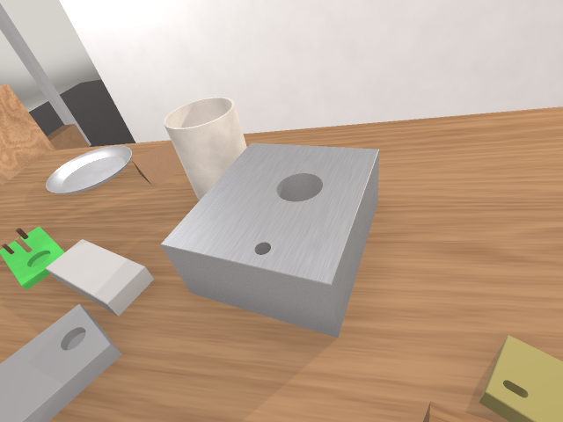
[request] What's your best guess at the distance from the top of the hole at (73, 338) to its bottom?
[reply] 8 mm
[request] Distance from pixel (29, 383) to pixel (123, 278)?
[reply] 98 mm
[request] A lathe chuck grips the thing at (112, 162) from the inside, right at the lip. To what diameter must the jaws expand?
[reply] 133 mm
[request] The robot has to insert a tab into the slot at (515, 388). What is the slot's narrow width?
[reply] 5 mm
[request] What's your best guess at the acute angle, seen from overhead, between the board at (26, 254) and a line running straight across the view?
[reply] 39 deg
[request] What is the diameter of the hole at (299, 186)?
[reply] 41 mm
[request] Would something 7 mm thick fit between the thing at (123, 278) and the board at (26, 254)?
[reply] Yep
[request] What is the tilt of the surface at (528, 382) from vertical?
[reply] 90 deg
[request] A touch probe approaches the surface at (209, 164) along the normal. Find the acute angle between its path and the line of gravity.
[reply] 90 deg
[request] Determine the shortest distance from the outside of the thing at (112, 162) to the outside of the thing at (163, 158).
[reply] 21 mm
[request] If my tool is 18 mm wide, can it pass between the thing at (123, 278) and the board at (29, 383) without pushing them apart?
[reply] Nope
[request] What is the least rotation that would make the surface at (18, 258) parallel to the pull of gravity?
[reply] 90 deg
